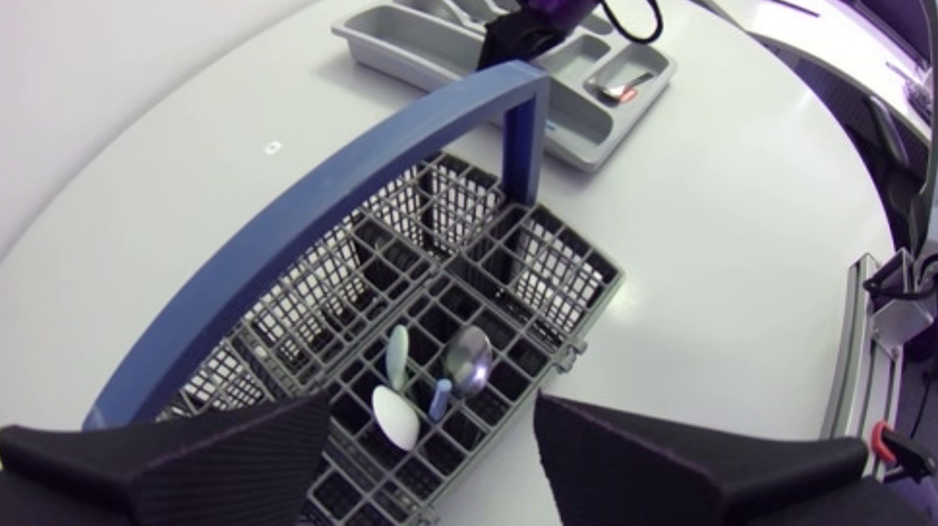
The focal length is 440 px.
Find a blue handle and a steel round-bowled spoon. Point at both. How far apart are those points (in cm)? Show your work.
Blue handle: pixel (503, 89), depth ≈ 14.2 cm
Steel round-bowled spoon: pixel (469, 350), depth ≈ 17.5 cm
Difference across the image ≈ 9.6 cm
Depth difference = 17.5 - 14.2 = 3.3 cm
Total distance = √(difference across the image² + depth difference²) = √(9.6² + 3.3²) = 10.2 cm
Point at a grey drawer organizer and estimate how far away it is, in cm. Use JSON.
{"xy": [412, 35], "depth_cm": 49.2}
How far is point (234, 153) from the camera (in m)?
0.43
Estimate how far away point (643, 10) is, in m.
0.60
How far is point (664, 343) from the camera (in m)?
0.32
